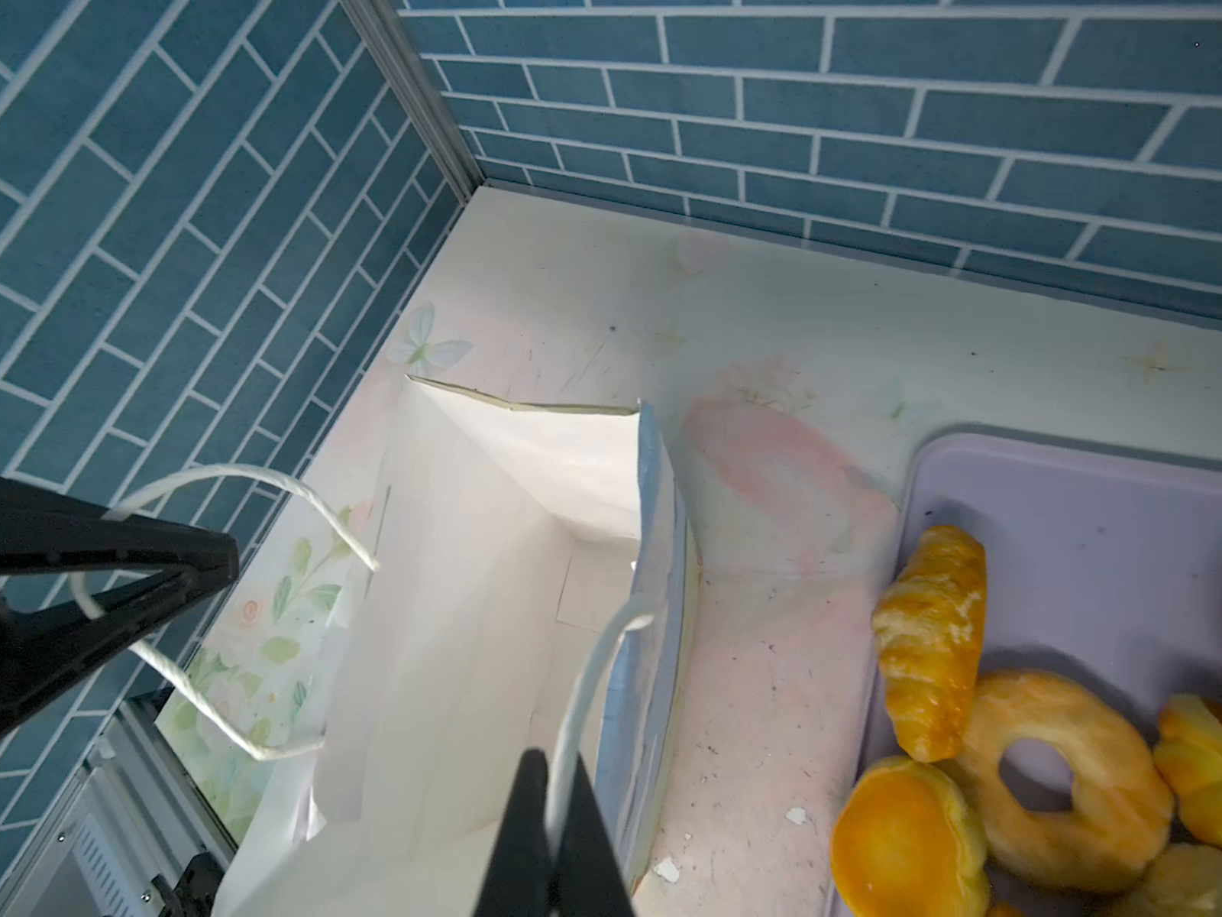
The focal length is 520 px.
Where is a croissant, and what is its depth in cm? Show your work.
Location: (932, 606)
Opposite edges: (917, 760), (935, 526)
Span in the image = √((935 − 917)² + (760 − 526)²) = 235 px
True span ≈ 13.6 cm
Depth = focal length × true span ÷ span in the image = 520 × 13.6 ÷ 235 = 30.1 cm
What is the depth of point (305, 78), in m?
0.510
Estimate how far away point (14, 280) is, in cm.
40.5
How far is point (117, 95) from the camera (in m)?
0.412
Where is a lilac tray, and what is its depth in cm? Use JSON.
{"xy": [1120, 539], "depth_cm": 32.6}
